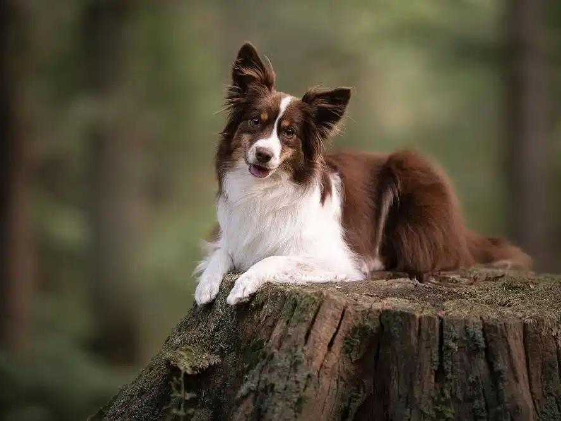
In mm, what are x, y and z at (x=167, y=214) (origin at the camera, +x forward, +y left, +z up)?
(17524, 2831, -111)

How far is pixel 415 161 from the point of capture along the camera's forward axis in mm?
5399

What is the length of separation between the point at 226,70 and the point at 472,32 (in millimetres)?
6792

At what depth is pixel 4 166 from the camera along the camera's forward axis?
9619mm

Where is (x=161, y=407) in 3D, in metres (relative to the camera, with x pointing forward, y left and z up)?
(4.15, 0.71, -1.17)

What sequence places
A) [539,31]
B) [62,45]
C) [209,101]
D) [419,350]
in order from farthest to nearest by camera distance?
[209,101] > [62,45] > [539,31] > [419,350]

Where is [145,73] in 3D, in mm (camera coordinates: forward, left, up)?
(13010, 2512, 2548)

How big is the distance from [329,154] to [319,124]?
54 centimetres

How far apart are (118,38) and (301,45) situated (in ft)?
13.1

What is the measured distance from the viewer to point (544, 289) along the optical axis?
438cm

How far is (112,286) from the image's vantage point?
464 inches

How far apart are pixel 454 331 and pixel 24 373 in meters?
6.79

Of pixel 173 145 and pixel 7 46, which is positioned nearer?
pixel 7 46

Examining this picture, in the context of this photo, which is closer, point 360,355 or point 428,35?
point 360,355

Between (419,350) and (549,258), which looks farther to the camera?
(549,258)

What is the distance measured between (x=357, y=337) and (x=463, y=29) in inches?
284

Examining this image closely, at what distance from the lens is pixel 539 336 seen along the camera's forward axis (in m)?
3.57

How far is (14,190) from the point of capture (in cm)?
967

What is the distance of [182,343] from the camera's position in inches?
170

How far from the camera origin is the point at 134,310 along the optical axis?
39.2 feet

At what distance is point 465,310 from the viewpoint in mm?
3666

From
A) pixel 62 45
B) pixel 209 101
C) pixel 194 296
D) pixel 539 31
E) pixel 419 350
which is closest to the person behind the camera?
pixel 419 350

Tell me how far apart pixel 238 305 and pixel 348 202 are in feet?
4.51
